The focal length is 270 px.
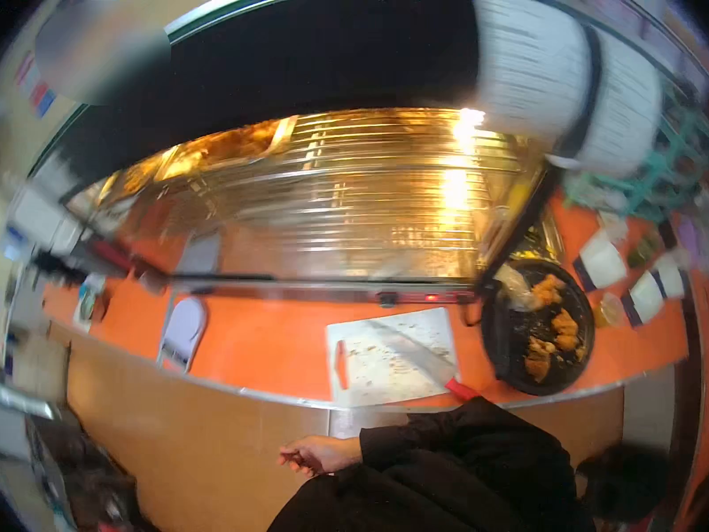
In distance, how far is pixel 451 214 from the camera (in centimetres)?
62.2

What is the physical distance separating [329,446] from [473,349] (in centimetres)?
38.9

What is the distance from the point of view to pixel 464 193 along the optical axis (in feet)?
2.071

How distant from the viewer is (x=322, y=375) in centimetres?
71.4

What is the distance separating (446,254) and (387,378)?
0.311m

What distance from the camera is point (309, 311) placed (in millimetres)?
724

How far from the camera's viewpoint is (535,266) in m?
0.637

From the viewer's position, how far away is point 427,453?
1.088 feet

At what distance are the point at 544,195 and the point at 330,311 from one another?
0.817 meters

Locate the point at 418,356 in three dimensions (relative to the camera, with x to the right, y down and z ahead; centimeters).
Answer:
(14.9, 21.0, 59.6)

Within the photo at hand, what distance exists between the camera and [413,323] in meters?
0.639

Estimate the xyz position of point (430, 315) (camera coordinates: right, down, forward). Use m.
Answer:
(0.183, 0.120, 0.636)

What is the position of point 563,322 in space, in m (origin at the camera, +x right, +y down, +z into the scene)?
(0.511, 0.133, 0.514)

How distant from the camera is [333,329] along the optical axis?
65.7 centimetres

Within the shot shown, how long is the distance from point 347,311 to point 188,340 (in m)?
0.486

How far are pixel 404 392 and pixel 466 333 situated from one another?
0.199m

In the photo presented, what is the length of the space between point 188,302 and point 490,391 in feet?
2.812

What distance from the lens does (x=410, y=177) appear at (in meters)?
0.671
